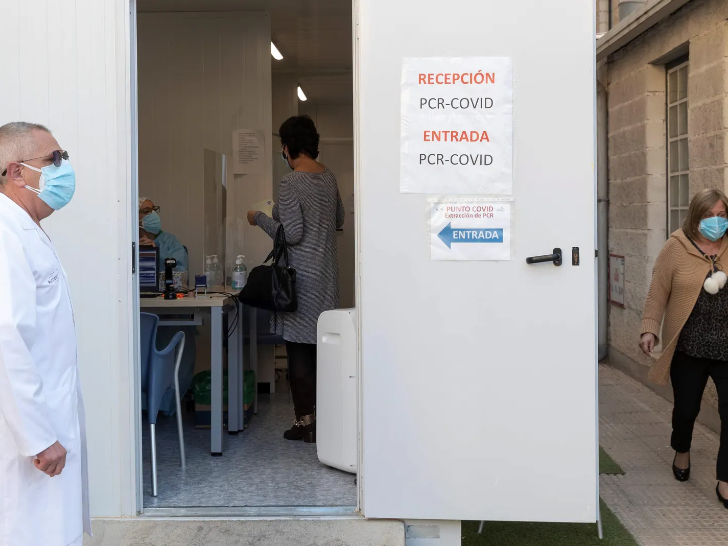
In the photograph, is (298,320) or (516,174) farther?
(298,320)

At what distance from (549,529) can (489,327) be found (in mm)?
1172

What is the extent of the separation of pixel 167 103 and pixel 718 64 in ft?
13.5

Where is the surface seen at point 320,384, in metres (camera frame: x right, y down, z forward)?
(-0.22, 0.57, 4.58)

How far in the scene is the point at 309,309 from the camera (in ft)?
16.3

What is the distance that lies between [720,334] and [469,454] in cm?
164

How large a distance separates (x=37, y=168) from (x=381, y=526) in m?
2.00

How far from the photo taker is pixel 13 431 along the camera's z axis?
2.33 metres

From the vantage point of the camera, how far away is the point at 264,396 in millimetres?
6801

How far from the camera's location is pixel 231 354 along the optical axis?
5513 millimetres

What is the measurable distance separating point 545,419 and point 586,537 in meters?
0.78

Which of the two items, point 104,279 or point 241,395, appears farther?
point 241,395

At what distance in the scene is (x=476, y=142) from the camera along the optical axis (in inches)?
141

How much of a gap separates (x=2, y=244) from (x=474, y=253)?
1.86 meters

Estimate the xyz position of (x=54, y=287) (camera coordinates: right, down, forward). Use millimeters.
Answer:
(-876, 42, 2541)

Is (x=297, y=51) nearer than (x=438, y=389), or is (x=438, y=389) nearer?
(x=438, y=389)

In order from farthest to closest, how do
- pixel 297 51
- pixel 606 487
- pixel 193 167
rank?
1. pixel 297 51
2. pixel 193 167
3. pixel 606 487

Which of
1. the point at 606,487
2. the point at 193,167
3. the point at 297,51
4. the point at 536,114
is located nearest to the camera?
the point at 536,114

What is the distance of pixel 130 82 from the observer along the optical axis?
3.67 metres

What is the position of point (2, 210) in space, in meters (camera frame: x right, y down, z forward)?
(-0.99, -0.17, 2.45)

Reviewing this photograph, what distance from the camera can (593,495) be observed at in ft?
11.8

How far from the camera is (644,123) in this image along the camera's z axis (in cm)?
753

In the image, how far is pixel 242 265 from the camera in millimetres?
6209
